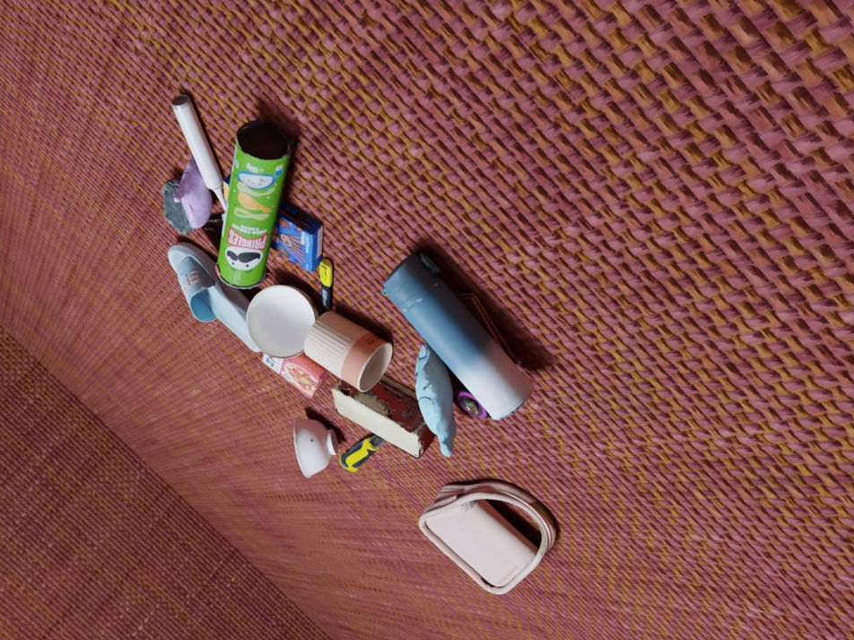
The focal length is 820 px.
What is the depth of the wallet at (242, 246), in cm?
128.3
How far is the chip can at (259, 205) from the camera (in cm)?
105.2
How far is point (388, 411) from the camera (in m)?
1.239
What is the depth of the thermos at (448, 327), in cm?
97.3
